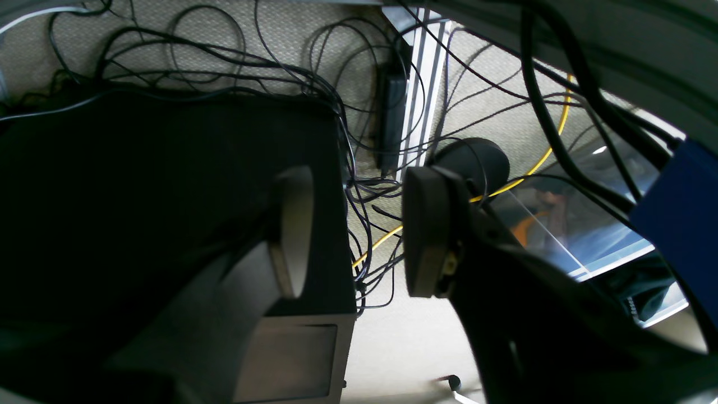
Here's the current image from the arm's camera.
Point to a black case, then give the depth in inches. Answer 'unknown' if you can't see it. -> x=169, y=196, 12 in
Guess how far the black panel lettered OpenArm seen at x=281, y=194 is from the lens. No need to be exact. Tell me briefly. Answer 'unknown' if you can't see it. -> unknown
